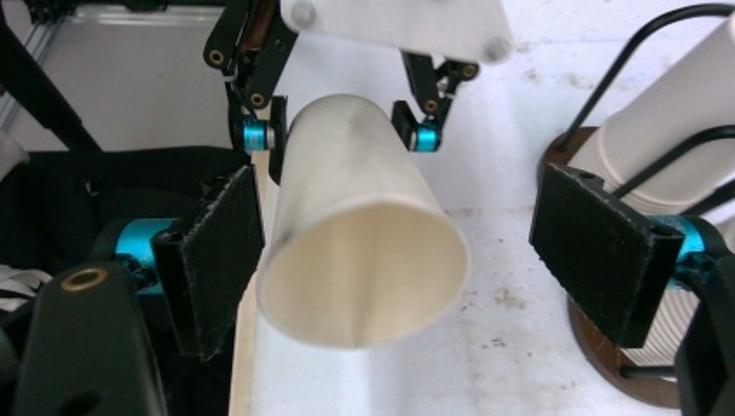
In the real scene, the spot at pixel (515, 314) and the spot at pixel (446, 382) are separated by 2.6 in, point to point.
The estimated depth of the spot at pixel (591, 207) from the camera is 3.3 in.
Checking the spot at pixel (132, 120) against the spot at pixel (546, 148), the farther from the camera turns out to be the spot at pixel (132, 120).
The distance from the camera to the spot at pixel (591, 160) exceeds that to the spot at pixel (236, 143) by 3.0 in.
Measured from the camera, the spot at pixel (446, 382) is 9.4 in away.
